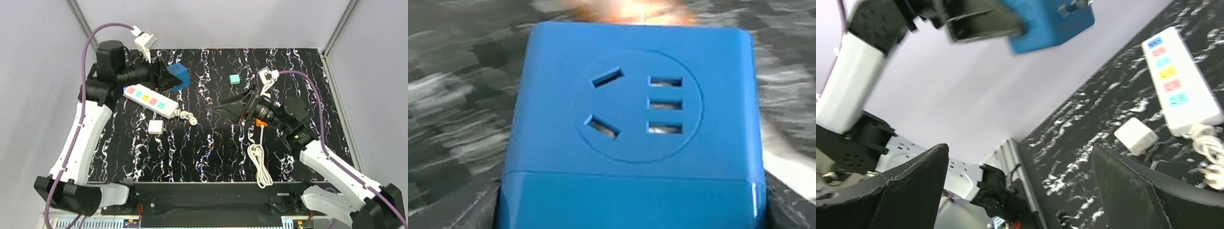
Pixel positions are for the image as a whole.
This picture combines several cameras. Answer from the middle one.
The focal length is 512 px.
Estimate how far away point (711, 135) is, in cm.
11.6
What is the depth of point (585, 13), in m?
0.576
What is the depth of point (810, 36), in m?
0.697
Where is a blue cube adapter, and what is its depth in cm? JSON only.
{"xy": [630, 166], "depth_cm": 11.2}
